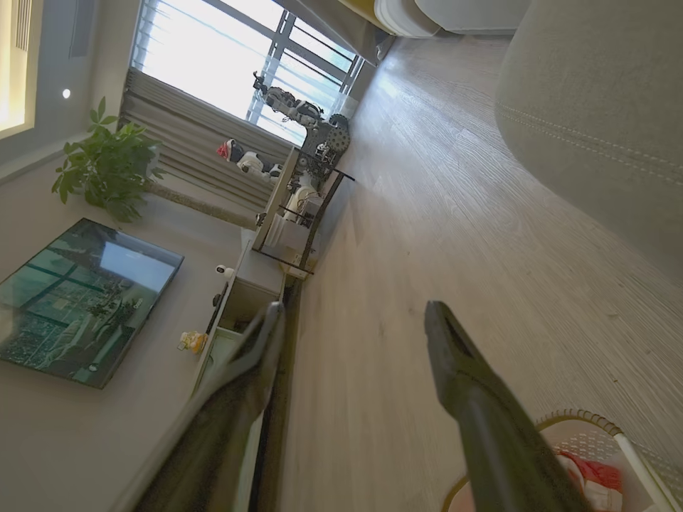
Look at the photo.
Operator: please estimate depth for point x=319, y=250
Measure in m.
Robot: Roughly 2.67 meters.
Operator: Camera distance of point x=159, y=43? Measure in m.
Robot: Roughly 3.42 meters.
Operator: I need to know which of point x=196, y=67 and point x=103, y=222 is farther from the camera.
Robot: Point x=196, y=67.
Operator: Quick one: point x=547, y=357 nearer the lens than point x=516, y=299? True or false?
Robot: True.
